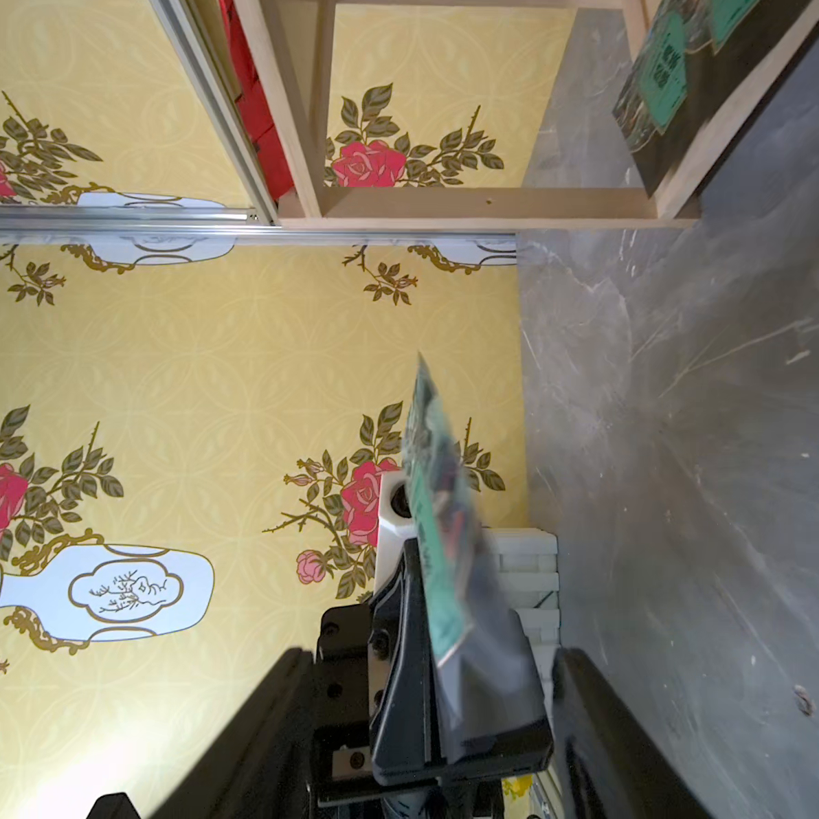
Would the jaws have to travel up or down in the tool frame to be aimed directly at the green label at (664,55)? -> up
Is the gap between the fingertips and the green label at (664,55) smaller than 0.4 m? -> yes
